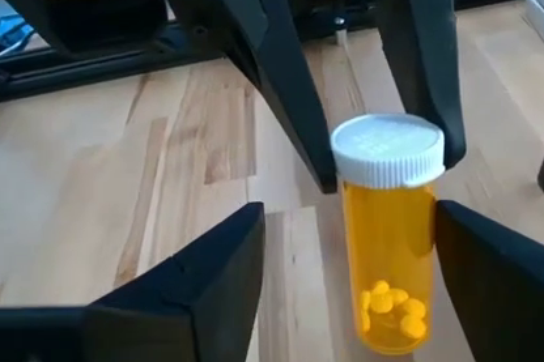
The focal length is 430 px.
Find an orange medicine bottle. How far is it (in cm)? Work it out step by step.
Location: (392, 252)
Endpoints: (387, 114), (387, 354)
Apparent size = 354 − 114 = 240 px
Actual size ≈ 6.0 cm
Distance = focal length × actual size ÷ apparent size = 430 × 6.0 ÷ 240 = 10.8 cm
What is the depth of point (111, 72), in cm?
47.0
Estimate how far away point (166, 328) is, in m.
0.051
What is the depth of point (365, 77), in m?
0.406
